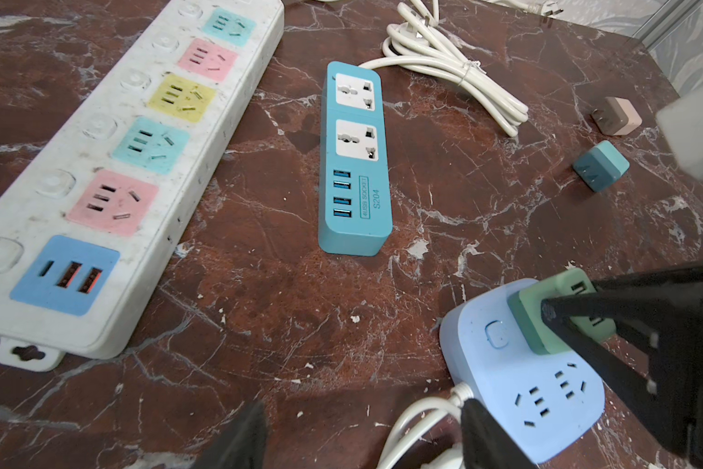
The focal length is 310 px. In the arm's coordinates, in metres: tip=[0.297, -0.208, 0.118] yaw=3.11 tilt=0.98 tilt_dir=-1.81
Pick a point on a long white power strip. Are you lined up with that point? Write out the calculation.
Long white power strip: at (49, 277)
Where the gripper would land if it went straight down: (308, 419)
Offset right in the image: about -0.137 m
Offset up in the image: about 0.060 m
Image right, in the arm's axes = (cos(yaw), sin(yaw)) = (cos(3.11), sin(3.11)) = (-1.000, 0.032)
Image up, in the arm's axes = (-sin(yaw), cos(yaw)) = (-0.032, -1.000)
Move = offset right * image right + offset up * image up = -0.137 * (-1.000, 0.032) + 0.060 * (-0.032, -1.000) = (0.135, -0.064) m
New position = tip + move = (0.297, -0.208) + (0.135, -0.064) = (0.432, -0.272) m
Distance to move = sqrt(0.135^2 + (-0.064)^2) = 0.149 m
Lined up (within 0.02 m)? 0.149 >= 0.02, so no
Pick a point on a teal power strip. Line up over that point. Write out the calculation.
Teal power strip: at (354, 181)
Where the gripper would land if it went straight down: (308, 419)
Offset right in the image: about 0.018 m
Offset up in the image: about 0.144 m
Image right, in the arm's axes = (cos(yaw), sin(yaw)) = (cos(3.11), sin(3.11)) = (-1.000, 0.032)
Image up, in the arm's axes = (-sin(yaw), cos(yaw)) = (-0.032, -1.000)
Move = offset right * image right + offset up * image up = 0.018 * (-1.000, 0.032) + 0.144 * (-0.032, -1.000) = (-0.023, -0.143) m
New position = tip + move = (0.297, -0.208) + (-0.023, -0.143) = (0.274, -0.351) m
Distance to move = sqrt((-0.023)^2 + (-0.143)^2) = 0.145 m
Lined up already (within 0.02 m)? 0.145 >= 0.02, so no
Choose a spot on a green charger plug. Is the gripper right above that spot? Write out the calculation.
Green charger plug: at (570, 283)
Where the gripper would land if it went straight down: (308, 419)
Offset right in the image: about 0.140 m
Offset up in the image: about 0.065 m
Image right, in the arm's axes = (cos(yaw), sin(yaw)) = (cos(3.11), sin(3.11)) = (-1.000, 0.032)
Image up, in the arm's axes = (-sin(yaw), cos(yaw)) = (-0.032, -1.000)
Move = offset right * image right + offset up * image up = 0.140 * (-1.000, 0.032) + 0.065 * (-0.032, -1.000) = (-0.142, -0.061) m
New position = tip + move = (0.297, -0.208) + (-0.142, -0.061) = (0.155, -0.269) m
Distance to move = sqrt((-0.142)^2 + (-0.061)^2) = 0.155 m
Lined up (within 0.02 m)? 0.155 >= 0.02, so no
